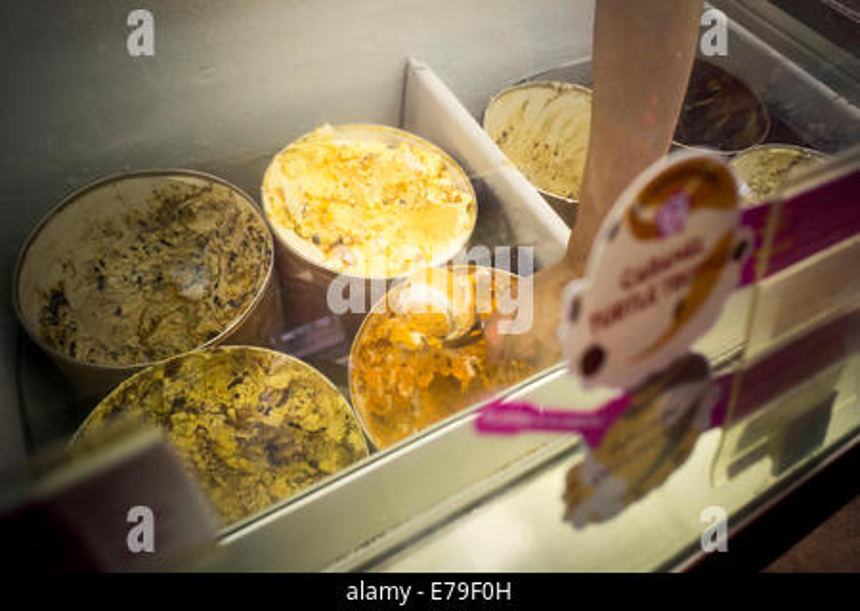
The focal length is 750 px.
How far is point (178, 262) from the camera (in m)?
0.699
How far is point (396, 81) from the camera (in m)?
0.814
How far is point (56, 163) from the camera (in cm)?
66.4
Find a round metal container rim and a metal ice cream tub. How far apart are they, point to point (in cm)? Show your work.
Round metal container rim: at (211, 350), depth ≈ 61.9 cm
Metal ice cream tub: at (146, 275), depth ≈ 68.6 cm
Difference across the image ≈ 10.2 cm
Depth difference = 68.6 − 61.9 = 6.7 cm
Distance = √(difference across the image² + depth difference²) = √(10.2² + 6.7²) = 12.2 cm
